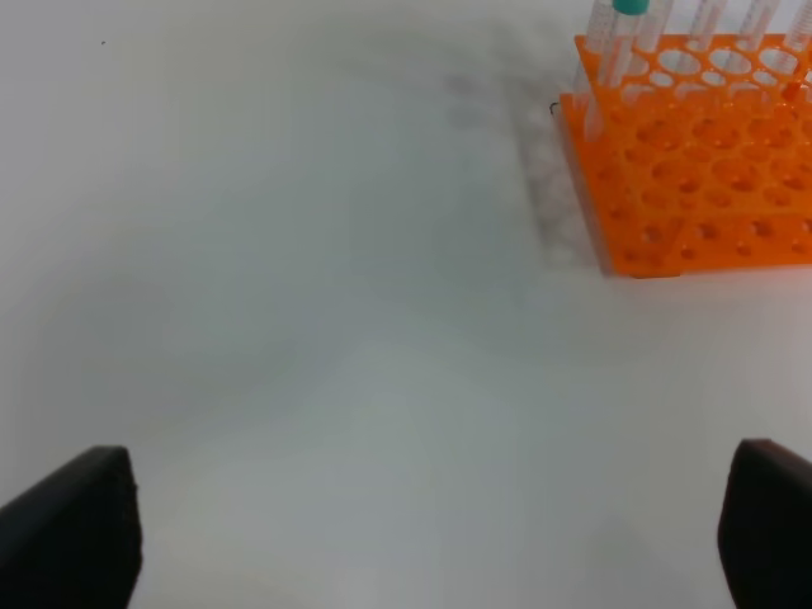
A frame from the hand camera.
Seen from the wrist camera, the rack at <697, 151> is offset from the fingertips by 18 cm to the right.
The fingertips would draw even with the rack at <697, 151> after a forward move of 39 cm.
